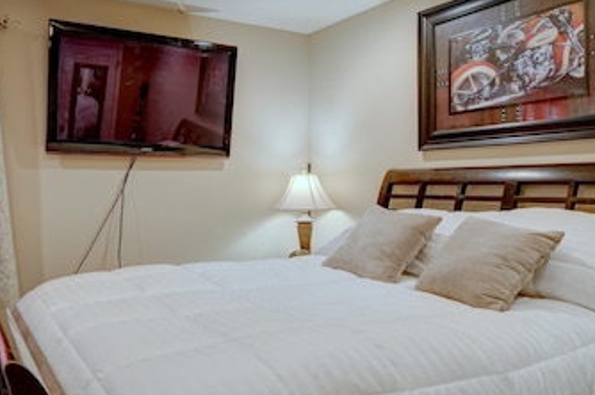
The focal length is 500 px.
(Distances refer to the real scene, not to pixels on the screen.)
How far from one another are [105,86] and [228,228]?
140cm

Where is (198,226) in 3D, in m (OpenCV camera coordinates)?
(-0.75, 0.22, 3.63)

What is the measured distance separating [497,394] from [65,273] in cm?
258

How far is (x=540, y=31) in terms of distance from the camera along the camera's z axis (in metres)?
2.77

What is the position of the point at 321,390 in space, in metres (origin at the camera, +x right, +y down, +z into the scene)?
(0.04, 0.44, 1.18)

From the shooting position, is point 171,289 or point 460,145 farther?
point 460,145

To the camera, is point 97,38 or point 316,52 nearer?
point 97,38

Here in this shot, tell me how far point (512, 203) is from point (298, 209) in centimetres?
139

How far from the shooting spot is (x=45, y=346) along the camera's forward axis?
4.86 feet

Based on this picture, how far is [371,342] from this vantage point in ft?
4.66

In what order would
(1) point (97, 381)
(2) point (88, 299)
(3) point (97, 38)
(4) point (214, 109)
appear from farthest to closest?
(4) point (214, 109) → (3) point (97, 38) → (2) point (88, 299) → (1) point (97, 381)

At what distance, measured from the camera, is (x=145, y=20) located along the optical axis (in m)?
3.31

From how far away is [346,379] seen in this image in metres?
1.24

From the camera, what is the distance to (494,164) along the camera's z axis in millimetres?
3019

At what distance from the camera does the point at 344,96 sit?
12.7 ft

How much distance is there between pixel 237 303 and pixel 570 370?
1.04m

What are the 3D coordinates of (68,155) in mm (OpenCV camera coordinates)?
(-1504, -274, 3037)

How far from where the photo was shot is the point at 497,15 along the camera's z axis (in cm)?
293

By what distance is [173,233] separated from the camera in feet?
11.5

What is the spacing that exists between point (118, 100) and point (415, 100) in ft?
6.37

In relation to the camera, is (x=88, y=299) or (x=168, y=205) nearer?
(x=88, y=299)

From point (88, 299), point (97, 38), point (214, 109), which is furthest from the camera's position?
point (214, 109)

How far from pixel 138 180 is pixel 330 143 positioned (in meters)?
1.53
